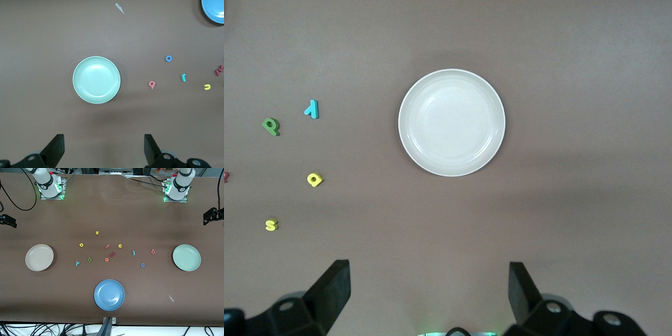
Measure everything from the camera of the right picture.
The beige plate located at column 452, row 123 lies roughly 38.8 cm from the fingertips.
